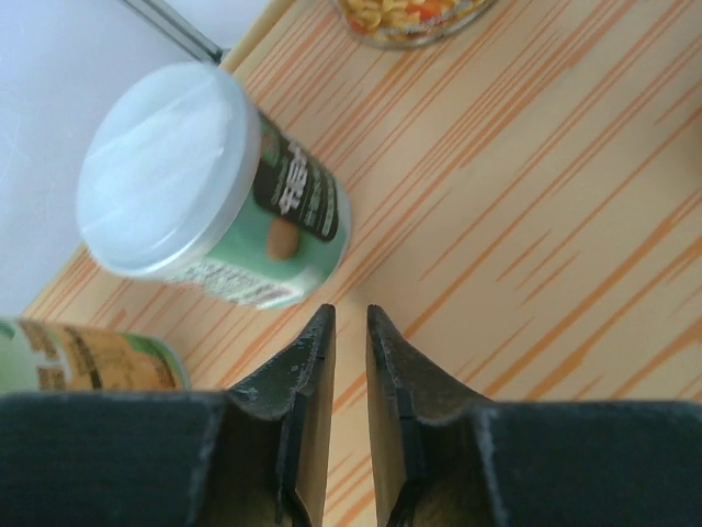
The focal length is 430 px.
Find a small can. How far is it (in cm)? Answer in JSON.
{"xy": [199, 197], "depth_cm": 11.3}
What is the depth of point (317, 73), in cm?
19.5
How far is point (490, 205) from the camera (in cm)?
14.8
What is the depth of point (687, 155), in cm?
12.6
